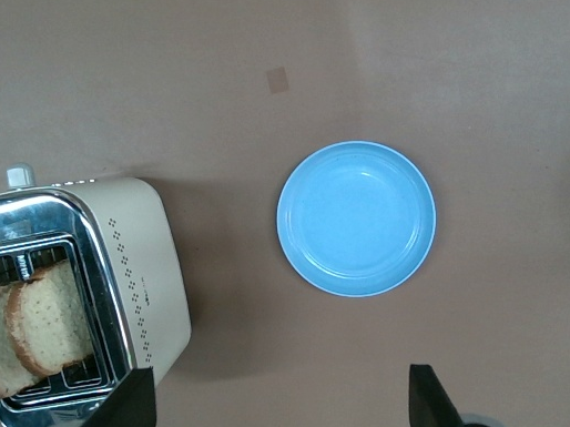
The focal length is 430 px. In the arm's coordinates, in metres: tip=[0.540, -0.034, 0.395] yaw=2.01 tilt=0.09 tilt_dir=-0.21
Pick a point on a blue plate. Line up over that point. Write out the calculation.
Blue plate: pixel (356, 213)
Spot straight below the gripper: (320, 212)
Gap right in the image ≈ 0.046 m
Gap up in the image ≈ -0.003 m
Image right, in the arm's axes = (cos(yaw), sin(yaw)) = (cos(2.01), sin(2.01)) = (-0.425, 0.905)
Image up, in the arm's axes = (-sin(yaw), cos(yaw)) = (-0.905, -0.425)
Move = gap right × image right + gap up × image up = 0.046 × (-0.425, 0.905) + (-0.003) × (-0.905, -0.425) = (-0.017, 0.043) m
Target = tip + move = (0.540, -0.034) + (-0.017, 0.043) = (0.523, 0.009) m
Length of the move = √((-0.017)² + 0.043²) = 0.046 m
Already lined up (within 0.02 m)? 0.046 ≥ 0.02, so no
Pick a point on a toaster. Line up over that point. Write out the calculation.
Toaster: pixel (102, 224)
Spot straight below the gripper: (320, 212)
Gap right in the image ≈ -0.201 m
Gap up in the image ≈ 0.016 m (measured parallel to the ground, though from here the point appears below the landing spot)
Image right, in the arm's axes = (cos(yaw), sin(yaw)) = (cos(2.01), sin(2.01)) = (-0.425, 0.905)
Image up, in the arm's axes = (-sin(yaw), cos(yaw)) = (-0.905, -0.425)
Move = gap right × image right + gap up × image up = -0.201 × (-0.425, 0.905) + 0.016 × (-0.905, -0.425) = (0.071, -0.189) m
Target = tip + move = (0.540, -0.034) + (0.071, -0.189) = (0.611, -0.223) m
Length of the move = √(0.071² + (-0.189)²) = 0.202 m
Already lined up (within 0.02 m)? 0.202 ≥ 0.02, so no
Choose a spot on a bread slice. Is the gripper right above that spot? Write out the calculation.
Bread slice: pixel (46, 317)
Spot straight below the gripper: (320, 212)
Gap right in the image ≈ -0.245 m
Gap up in the image ≈ -0.064 m
Image right, in the arm's axes = (cos(yaw), sin(yaw)) = (cos(2.01), sin(2.01)) = (-0.425, 0.905)
Image up, in the arm's axes = (-sin(yaw), cos(yaw)) = (-0.905, -0.425)
Move = gap right × image right + gap up × image up = -0.245 × (-0.425, 0.905) + (-0.064) × (-0.905, -0.425) = (0.162, -0.195) m
Target = tip + move = (0.540, -0.034) + (0.162, -0.195) = (0.702, -0.229) m
Length of the move = √(0.162² + (-0.195)²) = 0.254 m
Lined up (within 0.02 m)? 0.254 ≥ 0.02, so no
